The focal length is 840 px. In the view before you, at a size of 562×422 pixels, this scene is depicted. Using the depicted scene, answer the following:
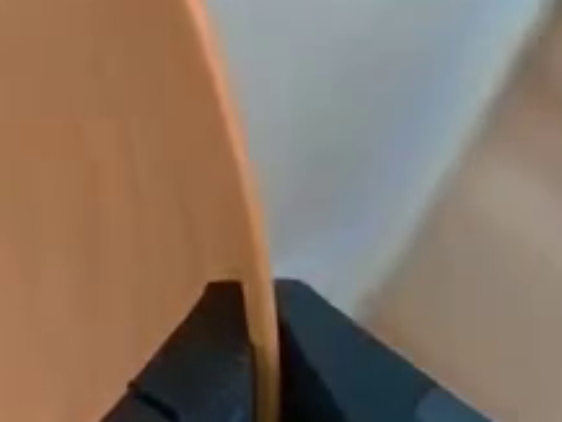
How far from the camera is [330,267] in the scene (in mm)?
219

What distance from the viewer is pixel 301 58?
22.7cm

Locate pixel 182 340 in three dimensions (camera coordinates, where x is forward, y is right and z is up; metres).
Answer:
(0.086, -0.010, -0.013)

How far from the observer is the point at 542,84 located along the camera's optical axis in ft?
0.701

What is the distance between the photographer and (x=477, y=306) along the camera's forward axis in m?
0.211

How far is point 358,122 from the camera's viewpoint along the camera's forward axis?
0.222m

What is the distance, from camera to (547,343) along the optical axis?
8.17 inches

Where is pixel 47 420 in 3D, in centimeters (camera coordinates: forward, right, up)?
(14.2, -4.0, -3.6)

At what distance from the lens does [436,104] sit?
0.712 feet

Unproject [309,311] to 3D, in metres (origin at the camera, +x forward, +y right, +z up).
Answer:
(0.096, 0.003, -0.011)

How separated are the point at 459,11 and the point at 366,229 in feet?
0.196

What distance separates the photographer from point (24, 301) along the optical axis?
14.2cm

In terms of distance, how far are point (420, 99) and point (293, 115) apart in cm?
3.3

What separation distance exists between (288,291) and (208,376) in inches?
1.06

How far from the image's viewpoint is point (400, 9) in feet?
0.728
